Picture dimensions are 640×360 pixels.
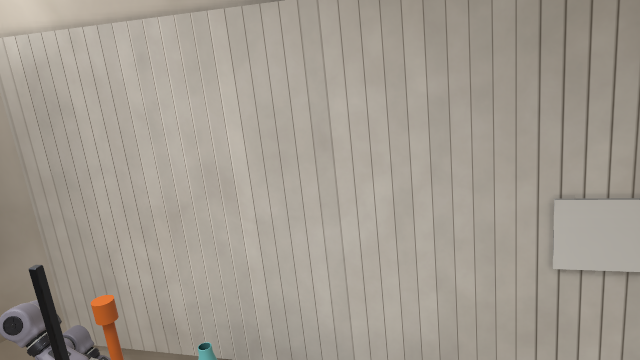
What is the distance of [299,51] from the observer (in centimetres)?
130.1

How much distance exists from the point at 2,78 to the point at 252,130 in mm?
844

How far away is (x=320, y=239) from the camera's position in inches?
56.97

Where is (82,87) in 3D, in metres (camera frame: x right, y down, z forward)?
(-0.701, -0.273, 1.526)

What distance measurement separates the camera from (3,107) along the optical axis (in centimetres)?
167.6

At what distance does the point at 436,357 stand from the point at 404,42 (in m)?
0.865

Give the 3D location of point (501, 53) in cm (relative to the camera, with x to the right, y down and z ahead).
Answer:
(40.9, -28.5, 116.6)

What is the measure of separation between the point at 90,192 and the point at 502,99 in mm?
1252

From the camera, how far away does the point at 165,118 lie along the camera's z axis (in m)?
1.475

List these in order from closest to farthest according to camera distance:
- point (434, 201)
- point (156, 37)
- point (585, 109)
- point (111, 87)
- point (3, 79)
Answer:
point (585, 109) → point (434, 201) → point (156, 37) → point (111, 87) → point (3, 79)

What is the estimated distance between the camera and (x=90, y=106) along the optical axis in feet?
5.047

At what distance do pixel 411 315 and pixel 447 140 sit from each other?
507 millimetres

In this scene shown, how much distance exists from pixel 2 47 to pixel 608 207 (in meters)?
1.733

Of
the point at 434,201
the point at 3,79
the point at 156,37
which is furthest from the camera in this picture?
the point at 3,79

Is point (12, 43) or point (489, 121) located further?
point (12, 43)

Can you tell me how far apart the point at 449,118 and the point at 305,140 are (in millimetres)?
375

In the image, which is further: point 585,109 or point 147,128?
point 147,128

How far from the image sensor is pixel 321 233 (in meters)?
1.440

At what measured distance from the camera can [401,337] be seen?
1.467 metres

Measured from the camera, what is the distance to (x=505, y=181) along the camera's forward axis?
4.100 ft

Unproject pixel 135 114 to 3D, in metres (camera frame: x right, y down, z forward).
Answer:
(-0.536, -0.190, 1.500)

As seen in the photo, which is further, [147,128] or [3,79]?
[3,79]

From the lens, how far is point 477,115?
1.222 meters
